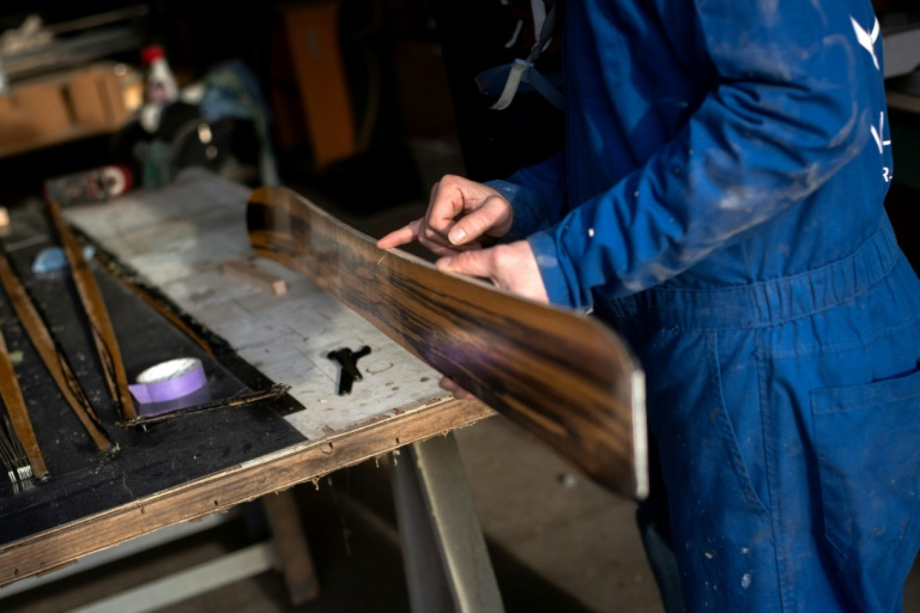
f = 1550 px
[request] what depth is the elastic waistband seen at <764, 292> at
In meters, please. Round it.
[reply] 1.9 m.
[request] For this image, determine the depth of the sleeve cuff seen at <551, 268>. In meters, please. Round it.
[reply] 1.9 m.
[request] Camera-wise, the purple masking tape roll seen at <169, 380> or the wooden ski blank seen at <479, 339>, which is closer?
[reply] The wooden ski blank.
